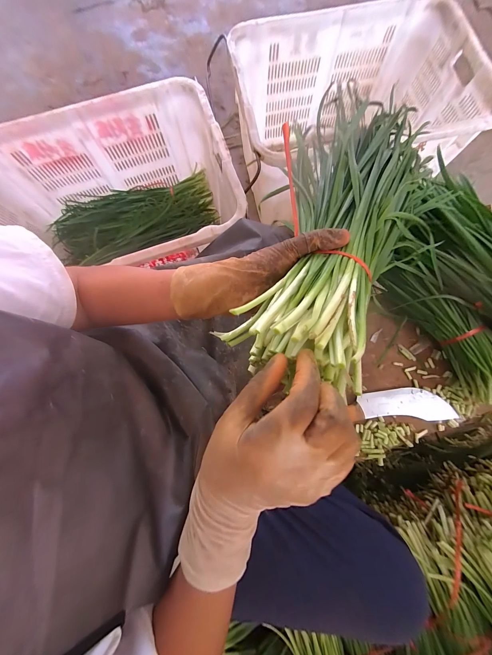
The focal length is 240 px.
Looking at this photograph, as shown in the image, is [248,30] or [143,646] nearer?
[143,646]

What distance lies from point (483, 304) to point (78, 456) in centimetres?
63.6

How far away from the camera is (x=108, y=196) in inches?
33.82

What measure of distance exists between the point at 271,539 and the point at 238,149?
126.7 cm

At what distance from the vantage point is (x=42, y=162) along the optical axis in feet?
2.306

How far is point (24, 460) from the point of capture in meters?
0.159

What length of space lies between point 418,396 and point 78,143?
3.520 feet

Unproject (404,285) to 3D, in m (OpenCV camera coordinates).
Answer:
(0.316, -0.084, 0.487)

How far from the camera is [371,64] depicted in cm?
83.1

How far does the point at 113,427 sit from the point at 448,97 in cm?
122.2

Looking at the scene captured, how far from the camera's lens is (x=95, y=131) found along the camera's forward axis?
2.213 ft

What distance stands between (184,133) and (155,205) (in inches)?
9.44

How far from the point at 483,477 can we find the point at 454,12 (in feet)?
4.016

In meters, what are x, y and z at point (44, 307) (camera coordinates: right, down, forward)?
(-0.208, -0.020, 0.252)

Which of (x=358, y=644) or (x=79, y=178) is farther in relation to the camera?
(x=79, y=178)

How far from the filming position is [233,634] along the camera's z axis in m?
0.505

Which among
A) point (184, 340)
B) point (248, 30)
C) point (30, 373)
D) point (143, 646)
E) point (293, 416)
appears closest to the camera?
point (293, 416)

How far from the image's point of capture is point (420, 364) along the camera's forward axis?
50.6 cm

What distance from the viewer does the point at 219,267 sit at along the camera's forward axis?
0.259 meters

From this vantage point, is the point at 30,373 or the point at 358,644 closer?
the point at 30,373

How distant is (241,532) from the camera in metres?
0.186

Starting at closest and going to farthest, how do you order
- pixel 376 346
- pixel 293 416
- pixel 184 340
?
pixel 293 416 → pixel 184 340 → pixel 376 346

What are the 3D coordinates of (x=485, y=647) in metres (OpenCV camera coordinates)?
(0.391, 0.524, 0.399)
